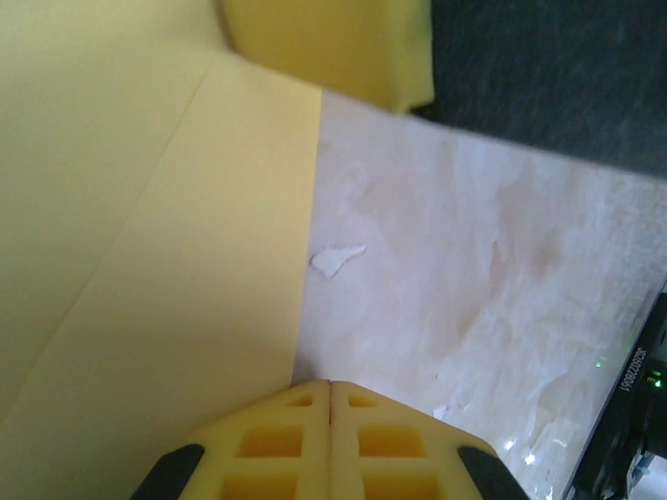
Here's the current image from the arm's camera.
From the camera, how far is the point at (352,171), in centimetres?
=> 9.3
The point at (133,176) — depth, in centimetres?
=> 6.3
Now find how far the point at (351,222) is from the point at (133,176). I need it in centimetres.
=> 4.8
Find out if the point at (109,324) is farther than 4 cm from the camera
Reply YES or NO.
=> YES
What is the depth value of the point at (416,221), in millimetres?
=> 110
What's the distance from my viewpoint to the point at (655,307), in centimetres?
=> 32.8
